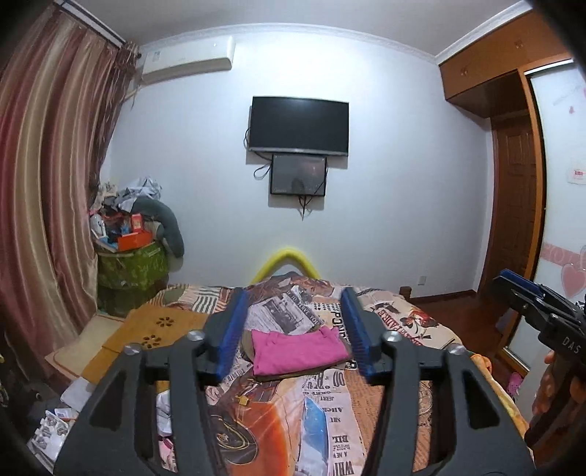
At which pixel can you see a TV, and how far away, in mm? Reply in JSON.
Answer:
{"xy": [298, 126], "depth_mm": 1508}

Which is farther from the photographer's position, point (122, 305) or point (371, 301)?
point (122, 305)

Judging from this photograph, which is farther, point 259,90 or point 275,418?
point 259,90

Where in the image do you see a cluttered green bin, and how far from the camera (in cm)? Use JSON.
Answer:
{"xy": [132, 263], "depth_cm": 121.6}

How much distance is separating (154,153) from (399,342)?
2.018m

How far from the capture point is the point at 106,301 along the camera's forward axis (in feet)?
4.274

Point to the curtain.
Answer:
[47,205]

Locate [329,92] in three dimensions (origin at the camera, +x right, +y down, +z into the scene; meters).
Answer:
(0.279, -1.141, 1.520)

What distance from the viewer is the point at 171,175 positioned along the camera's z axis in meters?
1.569

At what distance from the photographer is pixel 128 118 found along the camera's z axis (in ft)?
4.706

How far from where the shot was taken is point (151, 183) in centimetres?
150.1

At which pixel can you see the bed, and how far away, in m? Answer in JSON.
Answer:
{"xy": [329, 410], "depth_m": 0.371}

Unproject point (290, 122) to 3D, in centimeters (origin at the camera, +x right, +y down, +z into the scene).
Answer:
(-3.1, -82.6, 149.9)

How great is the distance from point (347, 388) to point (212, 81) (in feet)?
6.817

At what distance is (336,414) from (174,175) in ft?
5.962

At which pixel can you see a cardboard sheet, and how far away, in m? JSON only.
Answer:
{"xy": [154, 326], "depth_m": 0.699}

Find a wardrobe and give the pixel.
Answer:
(512, 183)

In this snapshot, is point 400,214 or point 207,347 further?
point 400,214

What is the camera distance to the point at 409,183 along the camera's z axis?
169.6 cm

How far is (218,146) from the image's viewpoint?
61.39 inches

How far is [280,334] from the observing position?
0.656 metres

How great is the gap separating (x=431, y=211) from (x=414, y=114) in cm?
88.5

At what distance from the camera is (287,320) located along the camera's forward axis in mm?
804
